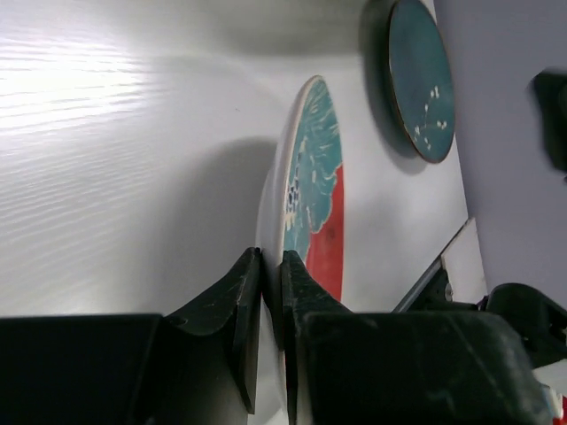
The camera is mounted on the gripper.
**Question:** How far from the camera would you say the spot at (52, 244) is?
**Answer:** Estimated at 16.1cm.

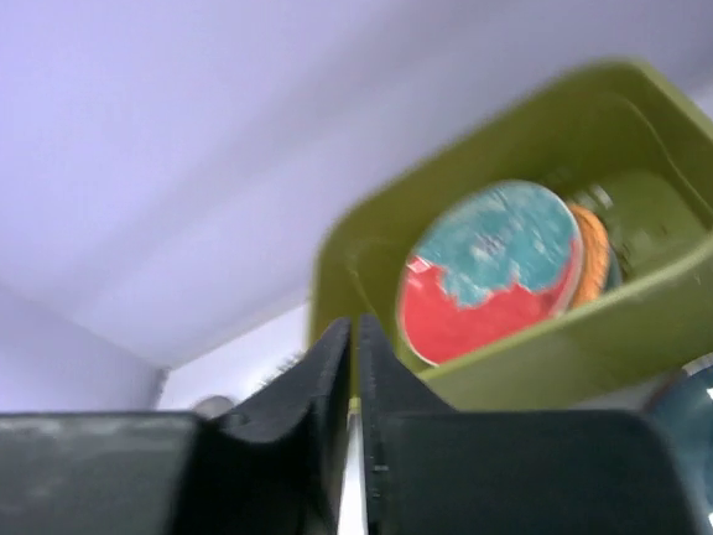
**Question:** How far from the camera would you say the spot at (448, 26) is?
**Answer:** Estimated at 54.7cm.

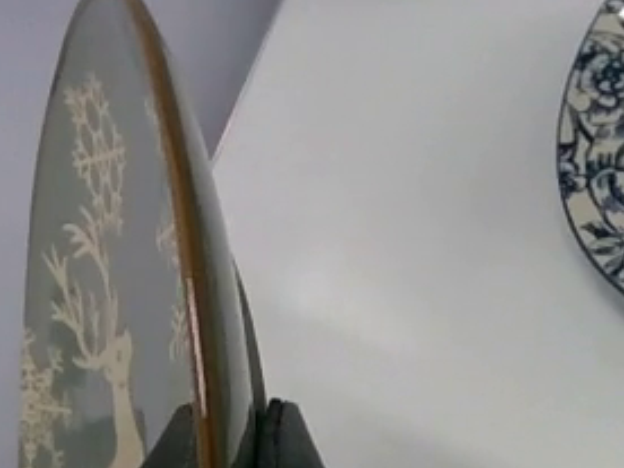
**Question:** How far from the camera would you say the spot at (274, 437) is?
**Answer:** Estimated at 12.3cm.

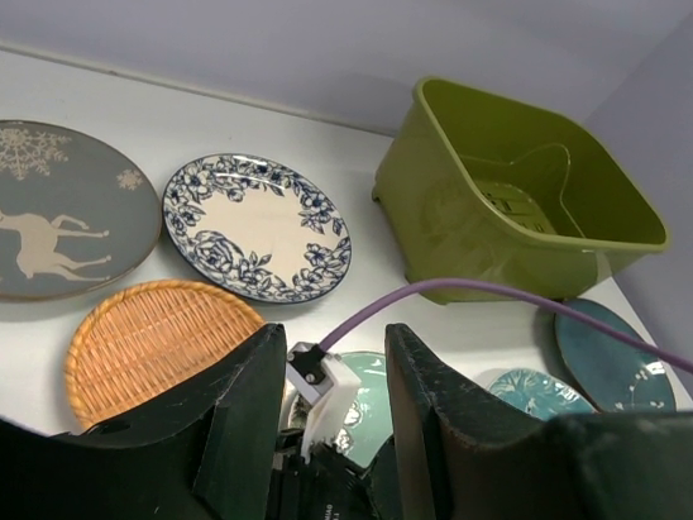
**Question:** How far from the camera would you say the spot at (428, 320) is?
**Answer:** Estimated at 60.4cm.

